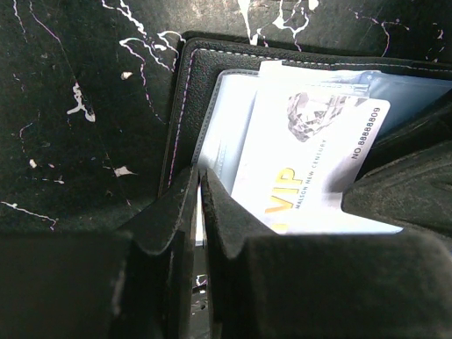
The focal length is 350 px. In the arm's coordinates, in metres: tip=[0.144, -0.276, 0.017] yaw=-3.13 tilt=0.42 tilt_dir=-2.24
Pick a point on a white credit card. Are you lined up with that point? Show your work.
White credit card: at (311, 134)
Where the gripper would land: (196, 169)
Error right in the picture ≈ 0.046 m
Error up in the picture ≈ 0.017 m
Picture right, in the arm's axes = (cos(yaw), sin(yaw)) = (cos(-3.13), sin(-3.13)) = (-1.000, -0.012)
Picture up, in the arm's axes = (-sin(yaw), cos(yaw)) = (0.012, -1.000)
Move = error right × picture right + error up × picture up = 0.046 × (-1.000, -0.012) + 0.017 × (0.012, -1.000) = (-0.046, -0.018) m
New position = tip + move = (0.144, -0.276) + (-0.046, -0.018) = (0.098, -0.294) m
Length of the move = √((-0.046)² + (-0.018)²) = 0.049 m
Lined up (within 0.02 m)? 0.049 ≥ 0.02, so no
